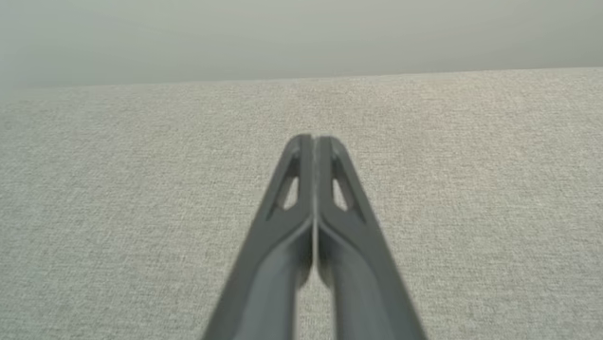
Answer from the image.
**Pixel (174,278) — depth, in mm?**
263

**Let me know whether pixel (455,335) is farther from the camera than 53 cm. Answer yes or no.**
No.

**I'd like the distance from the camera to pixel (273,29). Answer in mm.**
658

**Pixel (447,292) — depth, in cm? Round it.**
24

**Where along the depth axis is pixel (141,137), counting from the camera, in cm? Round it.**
38

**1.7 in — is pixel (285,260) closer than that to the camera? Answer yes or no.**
No.

